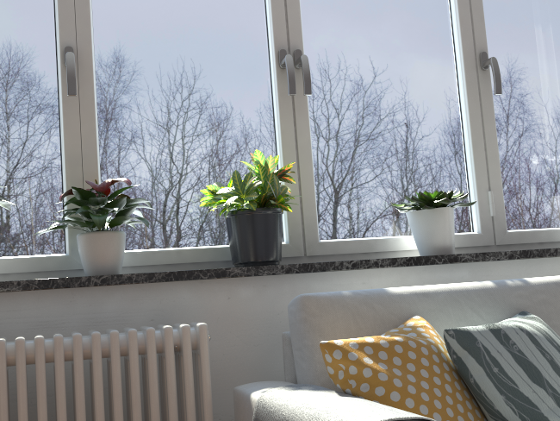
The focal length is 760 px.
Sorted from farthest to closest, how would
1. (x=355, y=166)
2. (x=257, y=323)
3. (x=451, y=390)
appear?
(x=355, y=166)
(x=257, y=323)
(x=451, y=390)

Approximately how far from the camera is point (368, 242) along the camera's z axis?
2779mm

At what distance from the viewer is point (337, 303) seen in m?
2.13

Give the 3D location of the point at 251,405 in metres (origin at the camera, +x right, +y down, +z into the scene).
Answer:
(-0.07, 0.50, 1.97)

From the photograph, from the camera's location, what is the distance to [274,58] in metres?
2.76

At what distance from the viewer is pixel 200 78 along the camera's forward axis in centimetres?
269

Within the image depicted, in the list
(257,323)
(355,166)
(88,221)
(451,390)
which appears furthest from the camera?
(355,166)

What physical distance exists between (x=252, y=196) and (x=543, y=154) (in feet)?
4.42

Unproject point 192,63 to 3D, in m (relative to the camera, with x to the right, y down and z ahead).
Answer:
(-0.31, -0.52, 2.69)

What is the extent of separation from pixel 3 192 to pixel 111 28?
68 centimetres

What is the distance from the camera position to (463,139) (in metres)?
3.00

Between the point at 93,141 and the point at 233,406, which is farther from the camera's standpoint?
the point at 93,141

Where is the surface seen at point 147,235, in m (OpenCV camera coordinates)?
(-0.45, 0.08, 2.57)

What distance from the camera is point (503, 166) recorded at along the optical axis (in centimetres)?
304

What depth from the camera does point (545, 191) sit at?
308 cm

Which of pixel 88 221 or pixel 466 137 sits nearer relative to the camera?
pixel 88 221

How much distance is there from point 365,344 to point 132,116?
1233mm

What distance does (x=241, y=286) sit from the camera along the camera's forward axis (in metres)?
2.39

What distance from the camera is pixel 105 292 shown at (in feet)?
7.41

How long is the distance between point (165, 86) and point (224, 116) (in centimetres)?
23

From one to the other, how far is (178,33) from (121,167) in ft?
1.74

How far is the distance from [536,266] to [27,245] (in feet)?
5.71

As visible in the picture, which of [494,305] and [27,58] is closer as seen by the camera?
[494,305]
